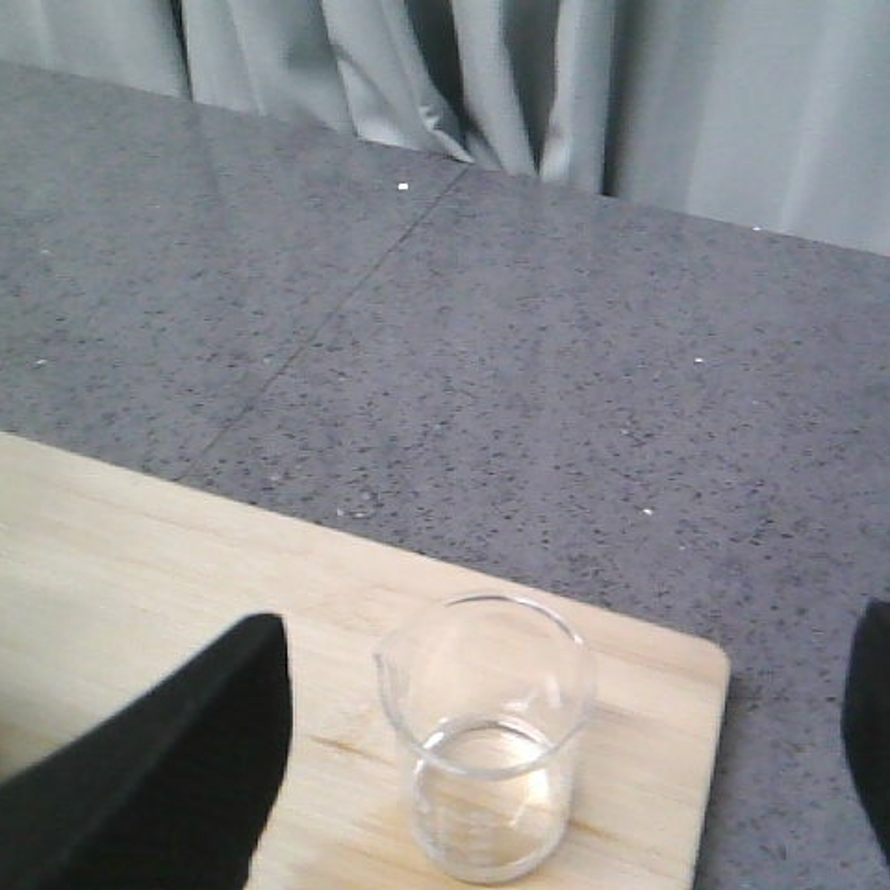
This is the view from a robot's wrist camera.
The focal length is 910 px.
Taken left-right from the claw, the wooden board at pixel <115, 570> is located 148 mm to the left.
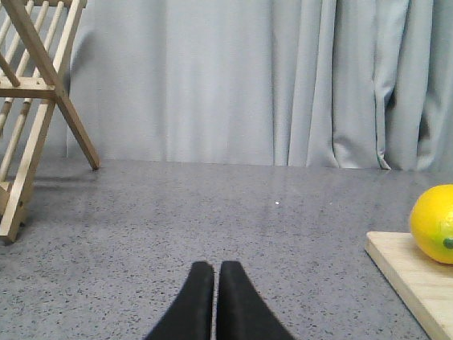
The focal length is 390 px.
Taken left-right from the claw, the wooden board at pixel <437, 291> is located 166 mm to the right.
